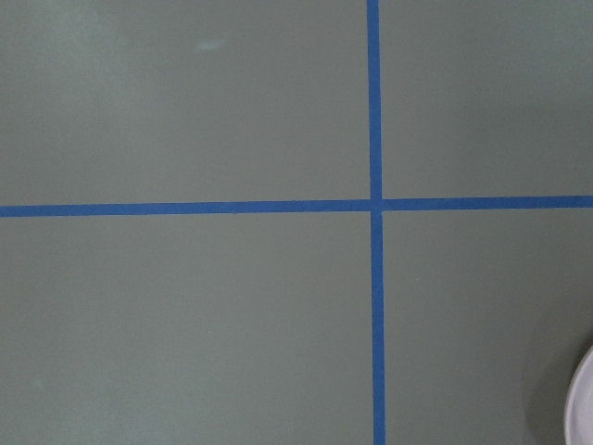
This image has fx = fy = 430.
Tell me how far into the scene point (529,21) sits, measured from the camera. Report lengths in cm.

~36.5 centimeters

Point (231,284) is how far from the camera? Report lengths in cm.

~38.3 centimeters

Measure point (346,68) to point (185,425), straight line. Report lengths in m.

~0.349 meters

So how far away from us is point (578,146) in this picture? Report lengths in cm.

~36.3 centimeters

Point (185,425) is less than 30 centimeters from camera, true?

no

